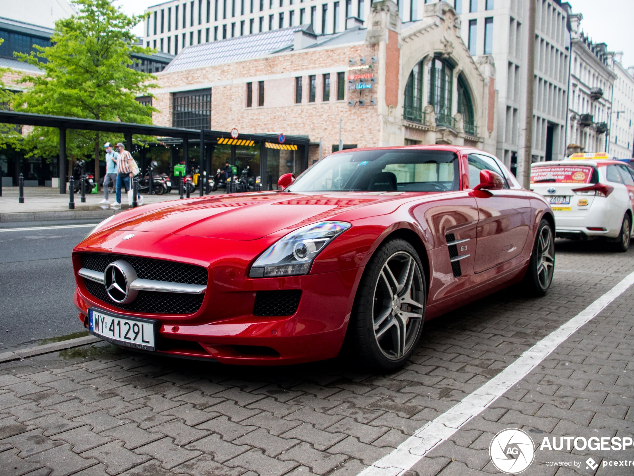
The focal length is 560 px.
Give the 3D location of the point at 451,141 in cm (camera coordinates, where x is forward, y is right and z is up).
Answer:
(4306, 1028, 741)

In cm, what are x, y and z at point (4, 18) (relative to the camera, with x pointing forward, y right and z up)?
(4363, -2485, 1742)

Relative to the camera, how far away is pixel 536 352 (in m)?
3.80

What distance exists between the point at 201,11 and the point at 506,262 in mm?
77471

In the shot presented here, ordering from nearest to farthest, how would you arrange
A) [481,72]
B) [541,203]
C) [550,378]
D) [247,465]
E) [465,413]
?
[247,465]
[465,413]
[550,378]
[541,203]
[481,72]

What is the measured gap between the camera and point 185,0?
7565cm

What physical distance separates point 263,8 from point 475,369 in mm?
71725

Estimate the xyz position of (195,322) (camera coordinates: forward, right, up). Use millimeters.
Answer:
(2808, -618, -426)

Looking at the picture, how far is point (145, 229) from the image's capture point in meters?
3.27

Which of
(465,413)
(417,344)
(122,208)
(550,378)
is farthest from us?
(122,208)

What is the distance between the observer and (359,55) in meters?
36.5

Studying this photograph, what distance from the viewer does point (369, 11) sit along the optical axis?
56577 millimetres

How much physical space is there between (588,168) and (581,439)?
8.21 m

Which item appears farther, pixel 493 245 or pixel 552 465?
pixel 493 245

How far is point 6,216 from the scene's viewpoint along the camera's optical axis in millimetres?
13394

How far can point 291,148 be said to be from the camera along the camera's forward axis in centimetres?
3818

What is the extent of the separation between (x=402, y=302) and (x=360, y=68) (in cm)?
3516

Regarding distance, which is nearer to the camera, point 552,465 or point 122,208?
point 552,465

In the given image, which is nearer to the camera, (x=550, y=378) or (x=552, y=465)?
(x=552, y=465)

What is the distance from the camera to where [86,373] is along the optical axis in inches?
127

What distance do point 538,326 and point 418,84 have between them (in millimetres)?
37779

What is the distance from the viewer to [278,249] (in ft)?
9.25

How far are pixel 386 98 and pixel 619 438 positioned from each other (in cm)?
3545
